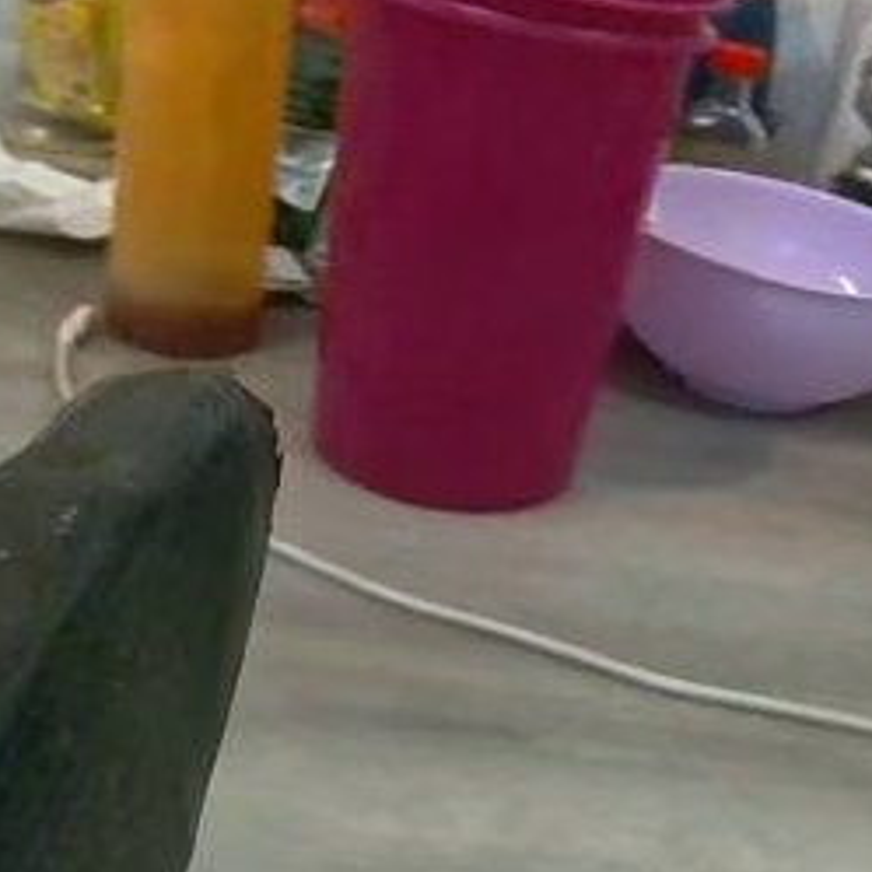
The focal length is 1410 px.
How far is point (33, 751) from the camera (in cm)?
6.3
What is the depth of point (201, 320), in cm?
45.6
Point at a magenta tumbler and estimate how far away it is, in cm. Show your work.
Location: (523, 40)
Endpoints: (342, 162), (630, 251)
Span in the image = sqrt((630 - 342)**2 + (251 - 162)**2) = 301 px
Real span ~ 8.2 cm
Depth = focal length * real span / span in the image = 1410 * 8.2 / 301 = 38.4 cm
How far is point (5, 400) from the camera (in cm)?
40.9
